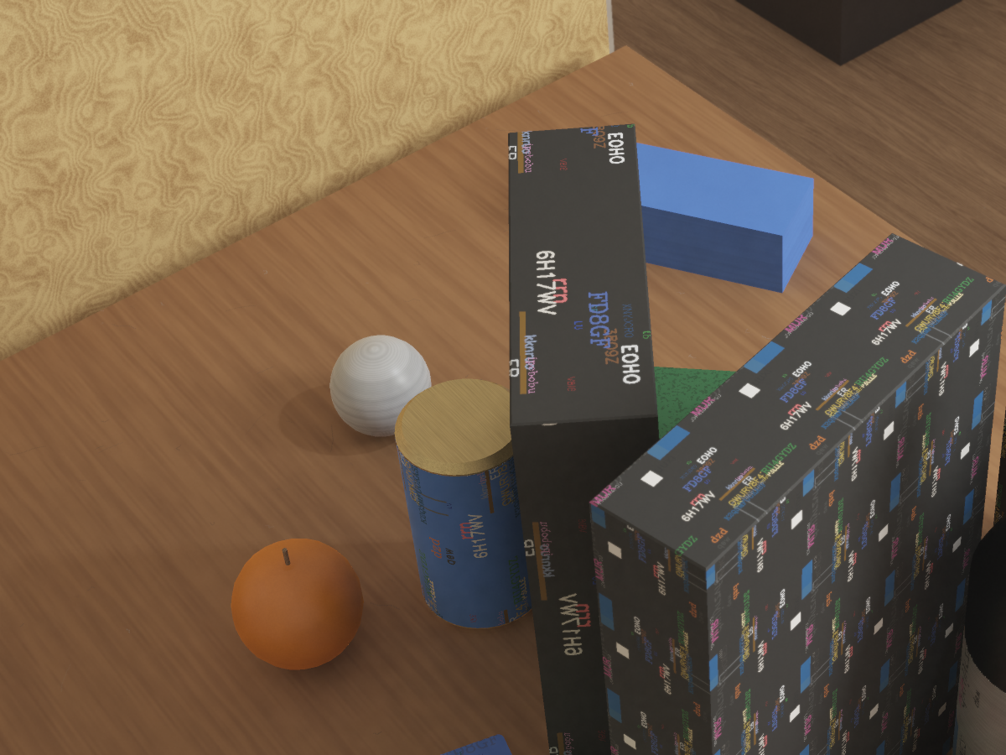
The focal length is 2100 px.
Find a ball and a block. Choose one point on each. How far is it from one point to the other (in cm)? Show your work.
Ball: at (376, 382), depth ≈ 114.7 cm
Block: at (723, 217), depth ≈ 123.1 cm
Offset in the image plane ≈ 22.1 cm
Depth offset = 123.1 - 114.7 = 8.4 cm
Total distance = sqrt(offset in the image plane^2 + depth offset^2) = sqrt(22.1^2 + 8.4^2) = 23.6 cm
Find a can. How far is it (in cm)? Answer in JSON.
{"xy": [464, 502], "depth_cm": 100.8}
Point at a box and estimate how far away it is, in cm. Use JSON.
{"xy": [575, 390], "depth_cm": 81.1}
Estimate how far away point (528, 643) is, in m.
1.069
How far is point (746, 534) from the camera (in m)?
0.727
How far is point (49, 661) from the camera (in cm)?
108.9
